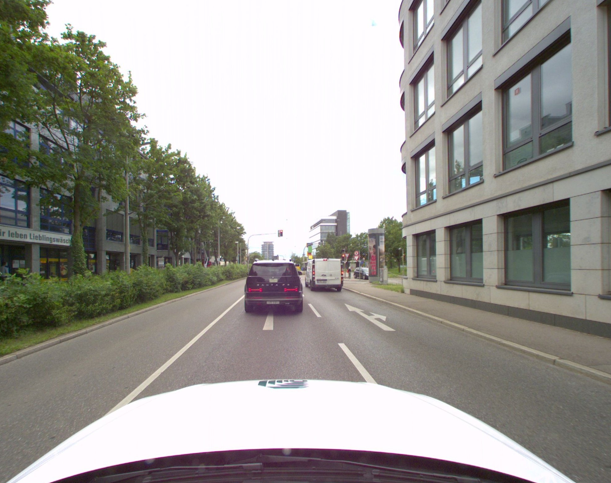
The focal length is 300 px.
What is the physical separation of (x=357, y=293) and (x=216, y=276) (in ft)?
44.9

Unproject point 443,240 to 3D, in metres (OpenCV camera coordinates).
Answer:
(5.08, 0.00, 11.88)

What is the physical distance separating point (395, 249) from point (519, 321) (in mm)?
51876

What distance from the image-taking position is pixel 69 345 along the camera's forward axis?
578 cm

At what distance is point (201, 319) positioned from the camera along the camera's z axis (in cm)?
834

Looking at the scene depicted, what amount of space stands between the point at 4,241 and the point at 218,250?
38.2 m

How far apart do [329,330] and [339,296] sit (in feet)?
25.7

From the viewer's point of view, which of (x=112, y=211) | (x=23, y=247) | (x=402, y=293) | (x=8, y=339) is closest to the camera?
(x=8, y=339)

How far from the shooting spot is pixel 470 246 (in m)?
10.6

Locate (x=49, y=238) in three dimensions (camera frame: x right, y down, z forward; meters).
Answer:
(-17.02, -0.20, 18.58)

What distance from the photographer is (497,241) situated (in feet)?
29.9

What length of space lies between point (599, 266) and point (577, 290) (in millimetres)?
653

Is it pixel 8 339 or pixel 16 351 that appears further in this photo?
pixel 8 339

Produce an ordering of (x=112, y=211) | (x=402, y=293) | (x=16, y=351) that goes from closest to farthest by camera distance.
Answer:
(x=16, y=351) → (x=402, y=293) → (x=112, y=211)

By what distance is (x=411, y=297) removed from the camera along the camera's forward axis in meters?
12.8

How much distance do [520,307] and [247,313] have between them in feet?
24.4

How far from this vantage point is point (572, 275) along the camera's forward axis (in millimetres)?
6868

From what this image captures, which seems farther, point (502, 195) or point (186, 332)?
point (502, 195)

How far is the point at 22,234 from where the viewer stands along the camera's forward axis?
1647cm

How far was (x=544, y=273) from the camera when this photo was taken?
7.87m

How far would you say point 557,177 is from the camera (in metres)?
7.31

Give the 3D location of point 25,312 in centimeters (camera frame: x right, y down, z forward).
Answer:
(-610, 151, 591)

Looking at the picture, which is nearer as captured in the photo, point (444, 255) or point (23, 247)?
point (444, 255)
